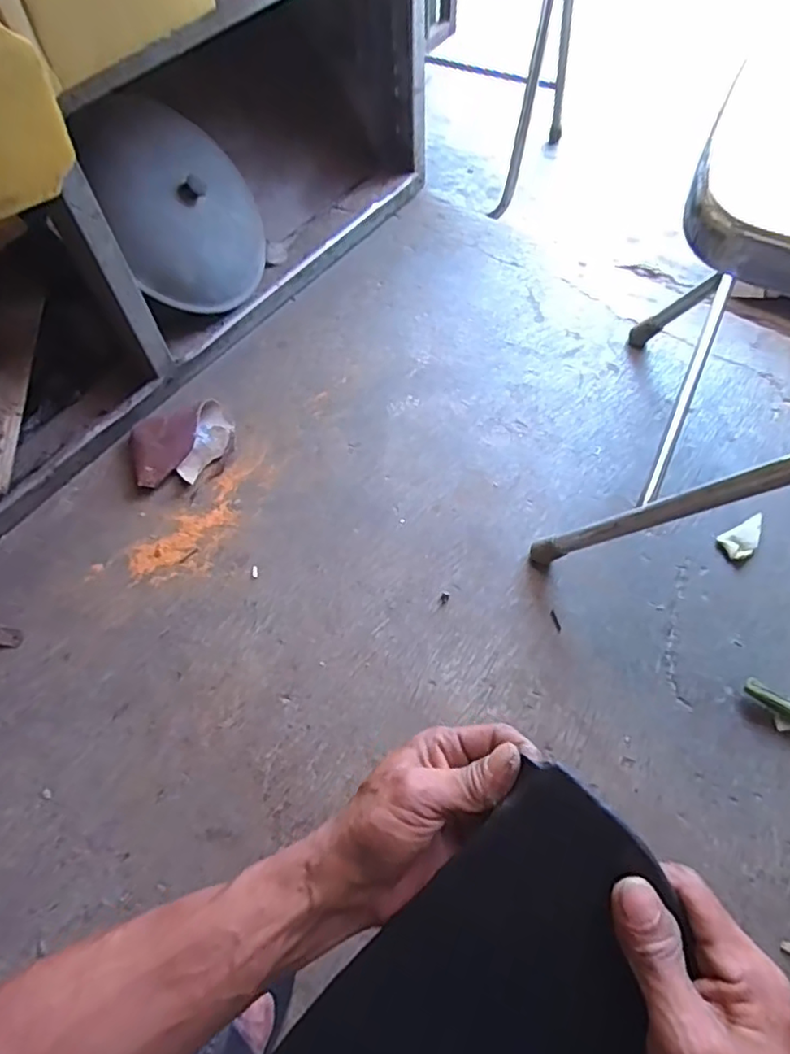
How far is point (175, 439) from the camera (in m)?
0.793
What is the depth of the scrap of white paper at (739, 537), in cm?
71.9
